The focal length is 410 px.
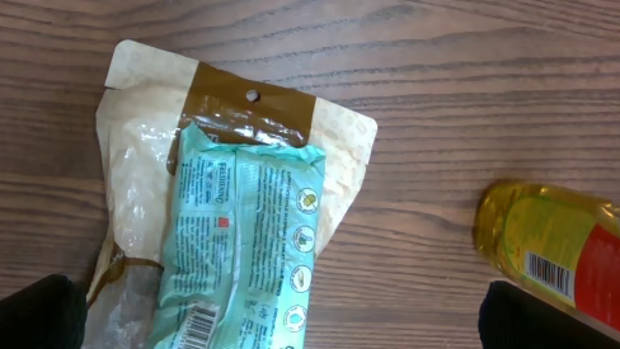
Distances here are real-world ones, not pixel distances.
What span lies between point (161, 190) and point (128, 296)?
0.054 meters

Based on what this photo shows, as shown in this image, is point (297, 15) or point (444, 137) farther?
point (444, 137)

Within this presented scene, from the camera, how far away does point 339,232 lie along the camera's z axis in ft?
0.857

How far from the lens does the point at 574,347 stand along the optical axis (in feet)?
0.237

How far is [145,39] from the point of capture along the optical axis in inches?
8.33

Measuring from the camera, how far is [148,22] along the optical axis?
21.0 centimetres

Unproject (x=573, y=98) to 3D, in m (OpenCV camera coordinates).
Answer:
(0.174, -0.051, 0.285)

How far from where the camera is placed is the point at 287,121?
22.8 cm

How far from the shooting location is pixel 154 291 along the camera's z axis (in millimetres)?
198

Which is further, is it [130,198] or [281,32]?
[281,32]

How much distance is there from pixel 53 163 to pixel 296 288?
14.5 cm

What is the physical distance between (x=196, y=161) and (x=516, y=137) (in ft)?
0.682

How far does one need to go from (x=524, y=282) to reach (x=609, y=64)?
0.520ft

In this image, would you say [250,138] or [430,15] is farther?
[430,15]

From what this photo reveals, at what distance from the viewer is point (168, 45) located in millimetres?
215

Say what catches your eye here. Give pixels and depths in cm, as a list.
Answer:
- teal packet [238, 254]: 20.1 cm
- yellow bottle [579, 263]: 22.5 cm
- beige pouch [144, 179]: 20.1 cm

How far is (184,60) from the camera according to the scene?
21.7 centimetres

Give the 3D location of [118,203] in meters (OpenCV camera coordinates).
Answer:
(-0.095, 0.014, 0.197)
